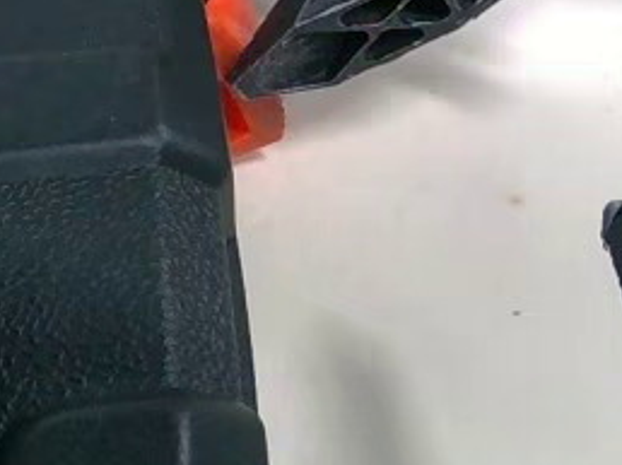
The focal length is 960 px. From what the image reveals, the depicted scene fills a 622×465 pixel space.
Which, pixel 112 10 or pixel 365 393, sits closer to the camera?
pixel 112 10

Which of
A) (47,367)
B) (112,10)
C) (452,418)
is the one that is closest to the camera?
(47,367)

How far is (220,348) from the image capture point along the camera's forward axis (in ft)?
0.328

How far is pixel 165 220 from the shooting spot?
10.4 centimetres

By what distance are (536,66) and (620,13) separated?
2.9 centimetres

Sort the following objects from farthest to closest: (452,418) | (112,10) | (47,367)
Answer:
(452,418) > (112,10) > (47,367)

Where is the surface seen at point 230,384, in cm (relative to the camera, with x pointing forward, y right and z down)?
(9.9, -0.9, 1.6)

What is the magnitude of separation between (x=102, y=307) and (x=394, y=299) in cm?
7.8

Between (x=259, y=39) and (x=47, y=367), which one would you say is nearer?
(x=47, y=367)

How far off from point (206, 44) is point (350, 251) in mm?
59

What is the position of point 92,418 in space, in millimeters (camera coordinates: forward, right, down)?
(89, -21, 18)

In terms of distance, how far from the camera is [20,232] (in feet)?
0.328

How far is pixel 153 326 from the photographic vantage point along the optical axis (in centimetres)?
9.7

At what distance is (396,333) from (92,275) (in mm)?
76

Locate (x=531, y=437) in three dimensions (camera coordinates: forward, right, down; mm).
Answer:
(156, 34, 32)

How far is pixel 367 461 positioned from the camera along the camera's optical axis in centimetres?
15.2

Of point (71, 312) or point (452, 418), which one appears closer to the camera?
point (71, 312)

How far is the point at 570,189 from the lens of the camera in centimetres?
18.3

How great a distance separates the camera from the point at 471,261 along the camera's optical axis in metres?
0.172

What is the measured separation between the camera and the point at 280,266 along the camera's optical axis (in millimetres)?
168

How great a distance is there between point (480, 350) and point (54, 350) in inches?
3.46

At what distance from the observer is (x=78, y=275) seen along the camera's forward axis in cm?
9.8
